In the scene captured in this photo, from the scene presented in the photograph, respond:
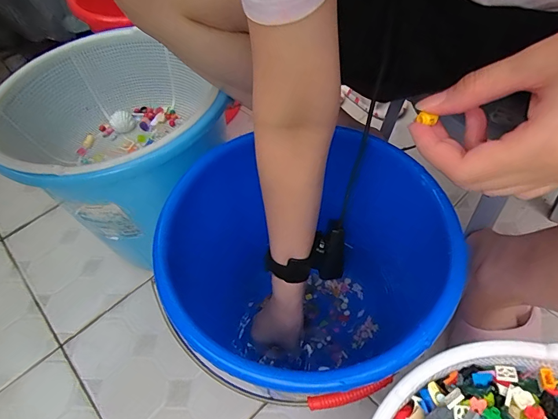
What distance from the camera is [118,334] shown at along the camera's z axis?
0.63 meters

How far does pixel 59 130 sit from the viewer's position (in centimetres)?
59.8

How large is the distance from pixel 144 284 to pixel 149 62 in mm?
387

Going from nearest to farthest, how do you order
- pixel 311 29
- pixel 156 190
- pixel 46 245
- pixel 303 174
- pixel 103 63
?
1. pixel 311 29
2. pixel 303 174
3. pixel 156 190
4. pixel 103 63
5. pixel 46 245

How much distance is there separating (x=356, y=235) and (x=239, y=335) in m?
0.21

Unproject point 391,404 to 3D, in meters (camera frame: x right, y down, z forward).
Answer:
(0.093, 0.162, 0.310)

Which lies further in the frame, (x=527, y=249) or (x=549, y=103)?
(x=527, y=249)

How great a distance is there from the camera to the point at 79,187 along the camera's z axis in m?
0.44

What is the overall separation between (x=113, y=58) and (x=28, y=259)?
0.43 metres

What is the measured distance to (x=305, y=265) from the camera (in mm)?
429

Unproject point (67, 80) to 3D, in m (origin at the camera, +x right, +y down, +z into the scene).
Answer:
(-0.344, -0.211, 0.608)

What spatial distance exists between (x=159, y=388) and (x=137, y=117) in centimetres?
44.5

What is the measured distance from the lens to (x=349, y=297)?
0.60 meters

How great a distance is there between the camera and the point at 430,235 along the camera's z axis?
483 mm

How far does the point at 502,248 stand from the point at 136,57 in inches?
24.15

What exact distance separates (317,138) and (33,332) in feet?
2.01

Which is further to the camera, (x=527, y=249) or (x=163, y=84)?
(x=163, y=84)

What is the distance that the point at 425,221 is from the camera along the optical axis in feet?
1.59

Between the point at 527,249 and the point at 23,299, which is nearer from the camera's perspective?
the point at 527,249

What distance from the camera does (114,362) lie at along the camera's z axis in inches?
23.68

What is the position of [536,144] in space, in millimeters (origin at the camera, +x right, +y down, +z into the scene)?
(121, -31, 176)

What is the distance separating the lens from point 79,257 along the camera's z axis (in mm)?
725

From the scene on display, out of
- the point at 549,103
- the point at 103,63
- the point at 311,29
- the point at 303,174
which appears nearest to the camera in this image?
the point at 549,103
